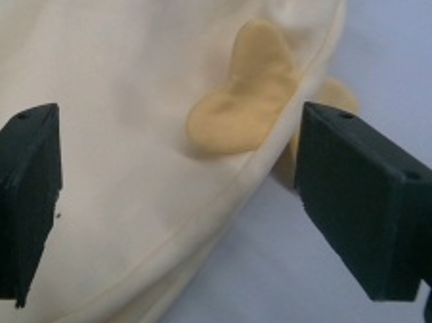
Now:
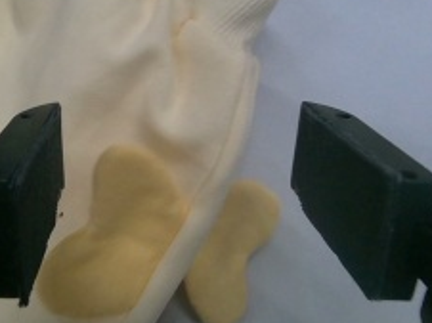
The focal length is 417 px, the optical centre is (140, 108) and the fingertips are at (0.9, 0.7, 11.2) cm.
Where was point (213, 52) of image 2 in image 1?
out of view
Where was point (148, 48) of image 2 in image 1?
out of view
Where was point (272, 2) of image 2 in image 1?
out of view
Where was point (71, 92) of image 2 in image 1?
out of view
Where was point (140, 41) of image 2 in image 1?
out of view
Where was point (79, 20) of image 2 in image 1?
out of view
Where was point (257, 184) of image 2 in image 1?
[342, 85]
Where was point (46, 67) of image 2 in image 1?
out of view
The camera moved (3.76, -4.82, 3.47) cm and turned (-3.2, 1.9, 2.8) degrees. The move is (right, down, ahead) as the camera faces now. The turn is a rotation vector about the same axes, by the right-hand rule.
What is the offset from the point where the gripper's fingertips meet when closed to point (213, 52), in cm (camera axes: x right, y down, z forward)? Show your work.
In image 1: out of view, so can't triangulate
Estimated depth ≈ 12.0 cm
Right of the camera = (x − centre x) × depth ÷ focal length = (213 − 140) × 12.0 ÷ 417 = 2.1 cm
Down from the camera = (y − centre y) × depth ÷ focal length = (52 − 108) × 12.0 ÷ 417 = -1.6 cm
From the fingertips = (right, down, depth) − fingertips = (2.1, -1.6, 12.0) − (0.9, 0.7, 11.2) = (1.2, -2.3, 0.8) cm
Would the fingertips close on that exact spot? no
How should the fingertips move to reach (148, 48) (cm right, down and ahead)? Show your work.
In image 1: out of view, so can't triangulate
Estimated depth ≈ 11.8 cm
Right of the camera = (x − centre x) × depth ÷ focal length = (148 − 140) × 11.8 ÷ 417 = 0.2 cm
Down from the camera = (y − centre y) × depth ÷ focal length = (48 − 108) × 11.8 ÷ 417 = -1.7 cm
From the fingertips = (right, down, depth) − fingertips = (0.2, -1.7, 11.8) − (0.9, 0.7, 11.2) = (-0.7, -2.4, 0.6) cm
Would the fingertips close on that exact spot? no
